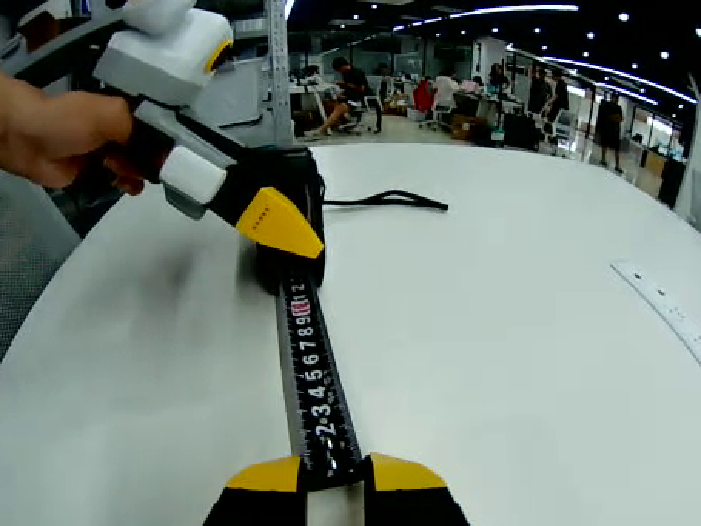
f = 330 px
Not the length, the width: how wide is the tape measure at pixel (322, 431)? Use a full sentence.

The real width of the tape measure at pixel (322, 431) is roughly 24 mm.

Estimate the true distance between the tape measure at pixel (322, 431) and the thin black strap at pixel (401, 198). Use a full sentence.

Measured point to point, the tape measure at pixel (322, 431) and the thin black strap at pixel (401, 198) are 281 mm apart.

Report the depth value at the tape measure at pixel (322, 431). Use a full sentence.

The tape measure at pixel (322, 431) lies at roughly 123 mm from the camera.

